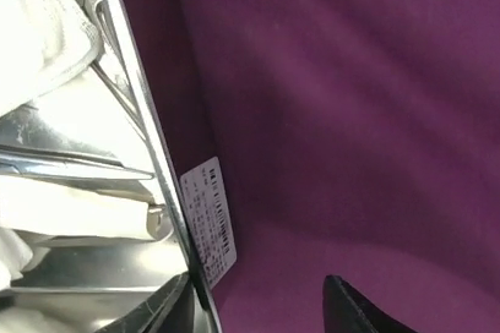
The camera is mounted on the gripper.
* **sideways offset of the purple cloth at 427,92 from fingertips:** right 4.8 cm
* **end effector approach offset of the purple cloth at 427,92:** 3.6 cm
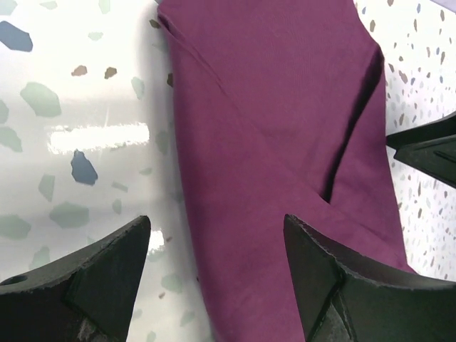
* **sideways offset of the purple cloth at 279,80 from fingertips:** right 5.0 cm
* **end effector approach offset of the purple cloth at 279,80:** 14.2 cm
